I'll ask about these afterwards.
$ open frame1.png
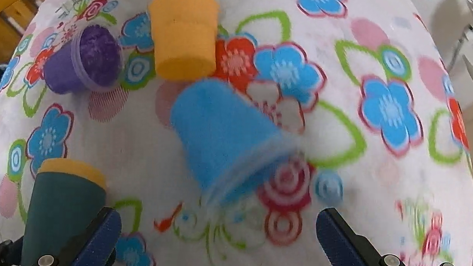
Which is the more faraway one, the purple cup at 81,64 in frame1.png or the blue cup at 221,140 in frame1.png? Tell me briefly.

The purple cup, it's more distant.

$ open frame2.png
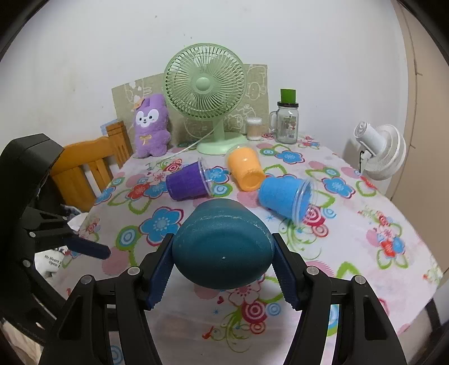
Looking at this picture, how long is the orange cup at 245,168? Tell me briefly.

It comes to about 10.0 centimetres.

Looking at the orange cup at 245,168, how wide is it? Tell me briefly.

Looks like 6.4 centimetres.

